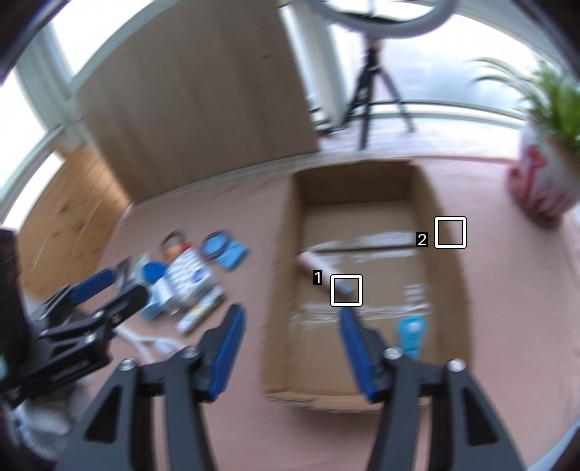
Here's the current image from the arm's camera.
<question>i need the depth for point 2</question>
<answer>16.9 centimeters</answer>
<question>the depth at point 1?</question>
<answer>21.8 centimeters</answer>
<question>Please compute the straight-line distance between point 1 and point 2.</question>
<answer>11.9 centimeters</answer>
